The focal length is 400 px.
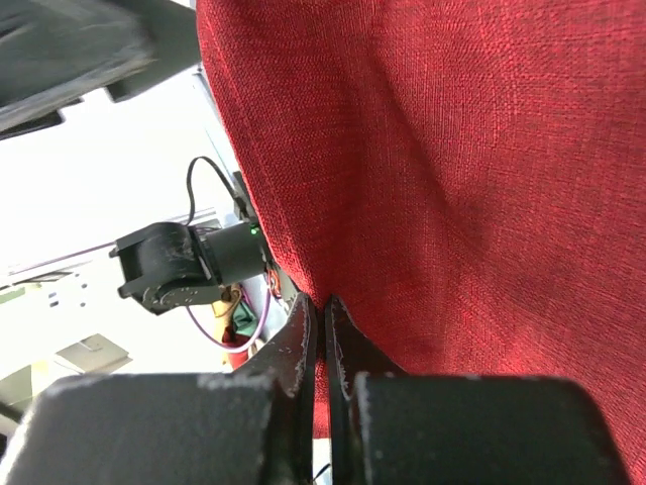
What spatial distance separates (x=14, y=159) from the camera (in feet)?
1.824

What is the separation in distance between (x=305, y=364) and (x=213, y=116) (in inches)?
20.12

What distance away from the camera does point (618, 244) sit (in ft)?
0.323

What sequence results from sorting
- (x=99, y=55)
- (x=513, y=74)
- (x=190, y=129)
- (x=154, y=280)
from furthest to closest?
(x=190, y=129), (x=154, y=280), (x=99, y=55), (x=513, y=74)

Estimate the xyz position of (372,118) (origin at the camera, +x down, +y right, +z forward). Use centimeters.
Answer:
(-4.4, 1.6, 13.7)

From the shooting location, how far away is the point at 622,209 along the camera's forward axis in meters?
0.096

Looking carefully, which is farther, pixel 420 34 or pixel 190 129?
pixel 190 129

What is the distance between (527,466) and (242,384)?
0.074ft

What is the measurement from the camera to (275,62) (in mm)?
117

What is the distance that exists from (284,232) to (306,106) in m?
0.040

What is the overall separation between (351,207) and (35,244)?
0.741 m

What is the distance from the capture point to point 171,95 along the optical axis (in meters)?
0.596

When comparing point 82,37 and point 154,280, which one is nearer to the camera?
point 82,37

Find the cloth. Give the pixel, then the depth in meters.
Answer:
[453, 182], 0.134 meters

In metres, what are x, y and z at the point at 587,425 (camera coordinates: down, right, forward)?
(0.014, 0.020, 0.031)

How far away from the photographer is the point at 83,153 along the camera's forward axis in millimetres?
597

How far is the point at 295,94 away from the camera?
11.9 centimetres

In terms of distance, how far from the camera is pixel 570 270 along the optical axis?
0.110 metres
